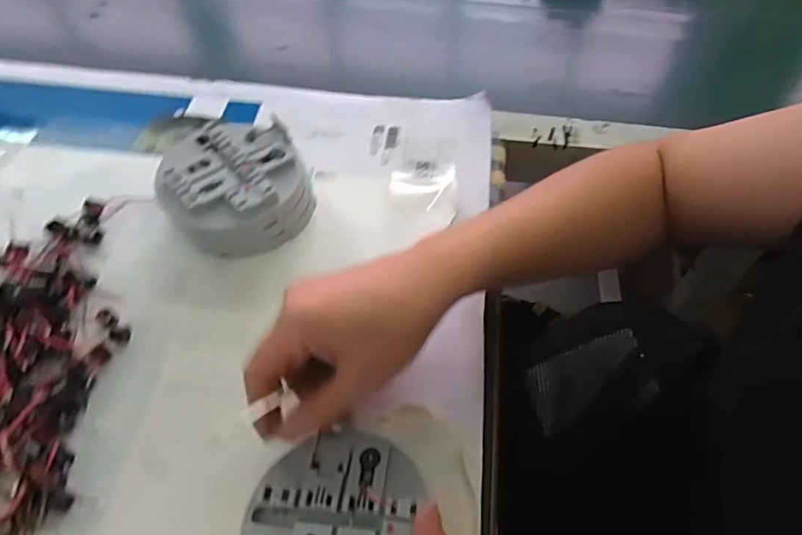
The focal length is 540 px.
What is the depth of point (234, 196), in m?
0.395
